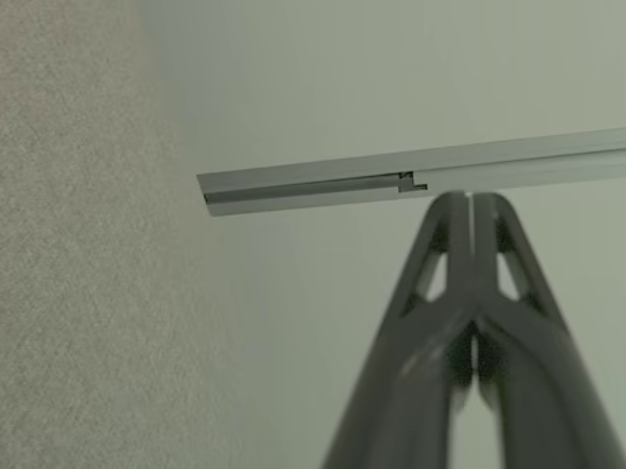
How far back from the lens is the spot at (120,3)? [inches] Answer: 13.7 inches.
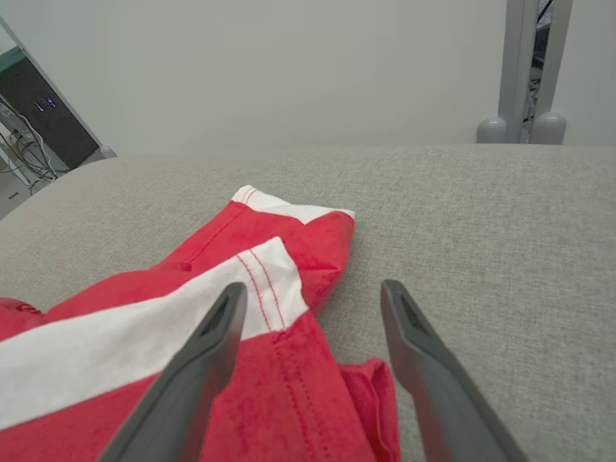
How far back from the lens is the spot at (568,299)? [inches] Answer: 5.5 inches.
